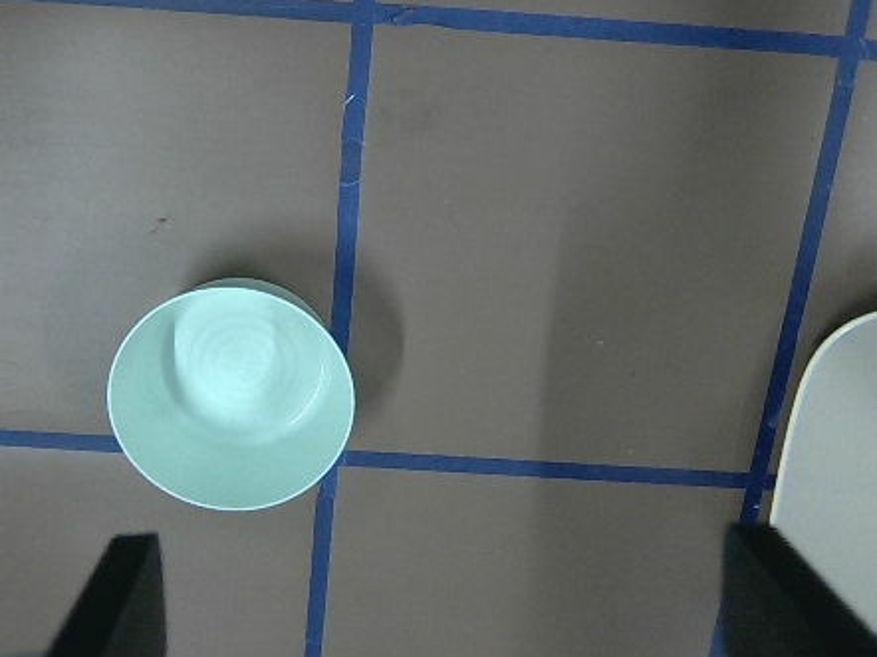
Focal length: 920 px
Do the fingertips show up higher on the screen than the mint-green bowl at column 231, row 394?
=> No.
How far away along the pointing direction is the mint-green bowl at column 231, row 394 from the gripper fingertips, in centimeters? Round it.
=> 32 centimeters.
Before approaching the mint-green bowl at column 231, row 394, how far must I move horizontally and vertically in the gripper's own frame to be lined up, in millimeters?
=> It's 88 millimeters left and 68 millimeters down in the gripper's frame.
